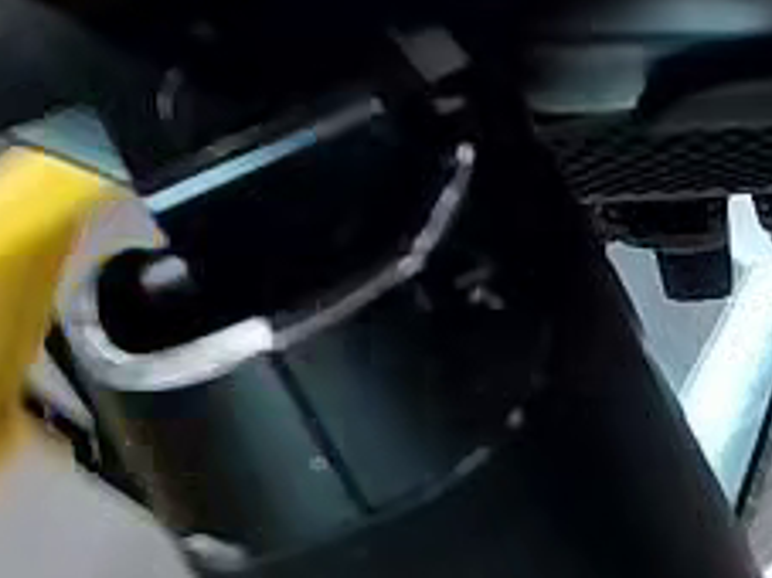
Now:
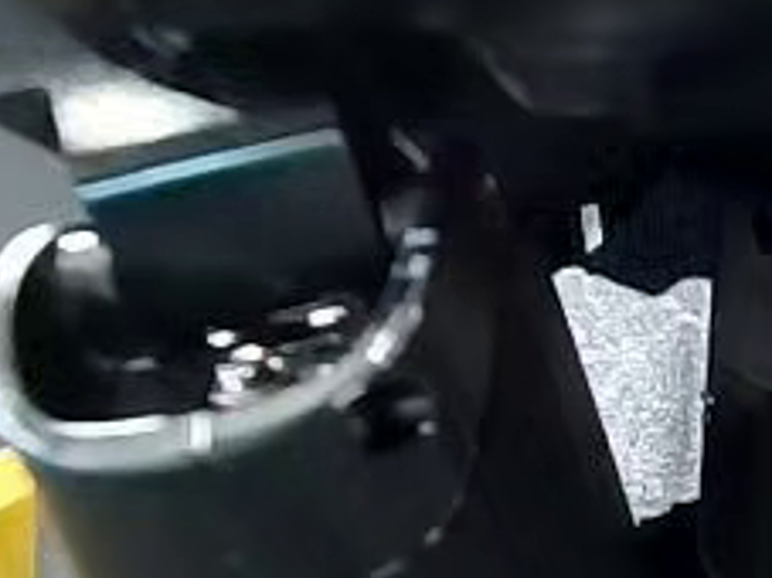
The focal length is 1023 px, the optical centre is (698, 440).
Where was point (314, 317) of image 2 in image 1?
moved
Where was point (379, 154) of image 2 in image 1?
on the gripper
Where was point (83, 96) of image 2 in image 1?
moved
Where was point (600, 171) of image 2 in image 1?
moved
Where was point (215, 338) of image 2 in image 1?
moved
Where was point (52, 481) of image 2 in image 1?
on the gripper
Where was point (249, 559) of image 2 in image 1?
on the gripper
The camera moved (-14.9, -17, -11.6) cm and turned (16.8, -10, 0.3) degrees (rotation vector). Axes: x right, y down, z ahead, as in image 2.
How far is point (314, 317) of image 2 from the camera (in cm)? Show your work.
Match in image 1: it moved, so can't triangulate
Depth by eye: about 6.2 cm
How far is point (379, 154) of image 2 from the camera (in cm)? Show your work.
Match in image 1: it moves with the camera, so can't triangulate
Depth by eye: about 6.4 cm
